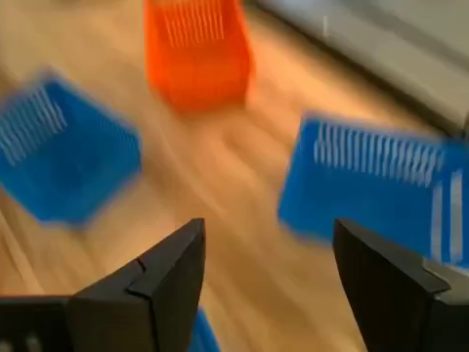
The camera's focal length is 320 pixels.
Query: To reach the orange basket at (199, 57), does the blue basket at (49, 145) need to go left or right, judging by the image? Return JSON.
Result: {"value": "right"}
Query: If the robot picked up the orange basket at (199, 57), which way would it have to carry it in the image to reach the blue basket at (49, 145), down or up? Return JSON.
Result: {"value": "down"}
